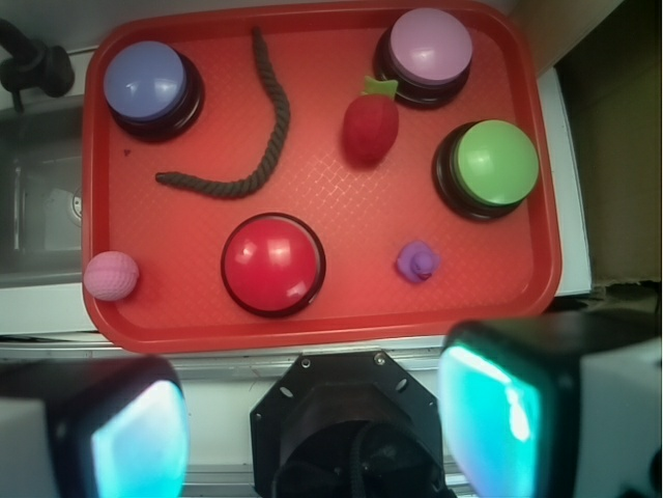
Q1. Find the glossy red dome button. Give the pixel, then the depth in mm. (Use 'NOT_FOUND' if it's out of view.)
A1. (272, 263), 250 millimeters

Q2. Compute the depth of the red plush strawberry in camera coordinates. In mm, please. (Use 'NOT_FOUND' if it's out of view.)
A2. 260 millimeters

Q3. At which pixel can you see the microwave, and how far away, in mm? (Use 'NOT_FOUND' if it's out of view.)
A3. NOT_FOUND

Q4. orange-red plastic tray visible? (yes/no)
A4. yes

Q5. Point to a small light-pink dimpled ball, then give the depth in mm. (Use 'NOT_FOUND' if it's out of view.)
A5. (111, 275), 255 millimeters

